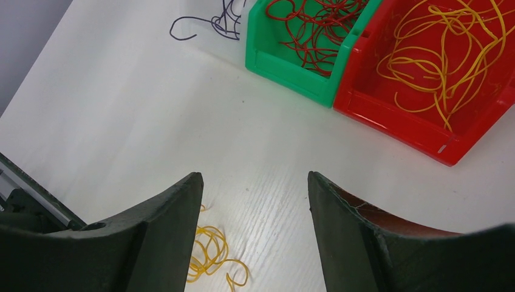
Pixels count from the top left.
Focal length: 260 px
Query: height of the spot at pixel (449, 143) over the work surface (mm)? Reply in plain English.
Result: The spot at pixel (449, 143) is 42 mm above the work surface.
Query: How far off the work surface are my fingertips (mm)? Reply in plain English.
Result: The fingertips are 153 mm off the work surface.
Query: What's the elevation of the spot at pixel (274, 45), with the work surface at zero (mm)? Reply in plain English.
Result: Relative to the work surface, the height of the spot at pixel (274, 45) is 23 mm.
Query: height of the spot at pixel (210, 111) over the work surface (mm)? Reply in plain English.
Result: Relative to the work surface, the height of the spot at pixel (210, 111) is 0 mm.
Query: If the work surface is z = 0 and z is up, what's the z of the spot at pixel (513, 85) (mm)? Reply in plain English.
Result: Measured up from the work surface, the spot at pixel (513, 85) is at 77 mm.
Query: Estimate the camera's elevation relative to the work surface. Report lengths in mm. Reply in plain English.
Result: The camera is 292 mm above the work surface.
